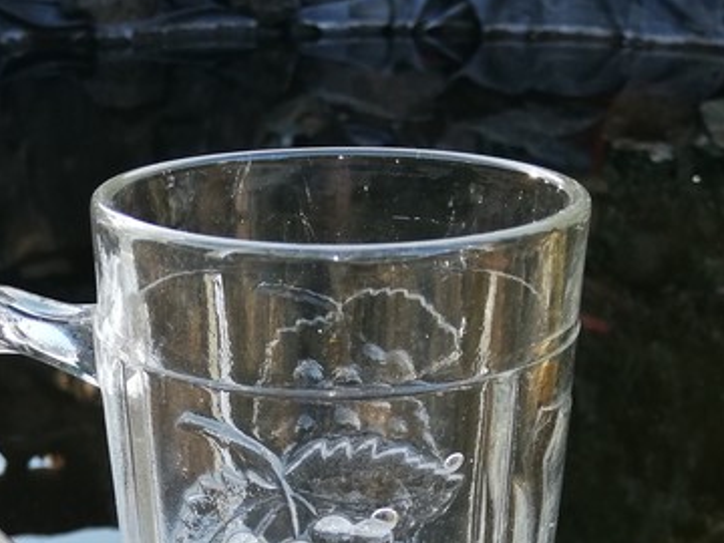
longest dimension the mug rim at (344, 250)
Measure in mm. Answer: 73
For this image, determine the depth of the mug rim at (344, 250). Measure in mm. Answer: 318
